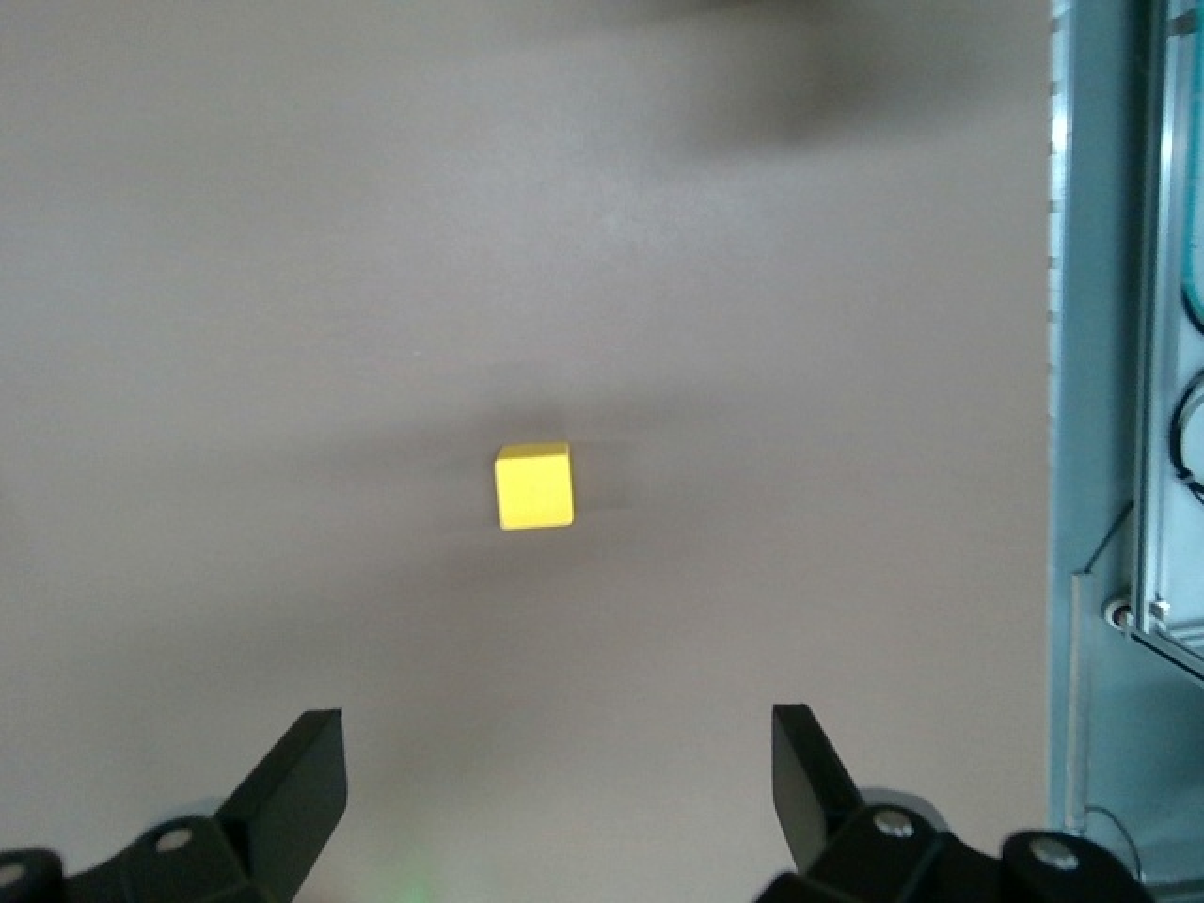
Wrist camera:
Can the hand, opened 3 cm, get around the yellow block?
No.
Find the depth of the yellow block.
49 cm.
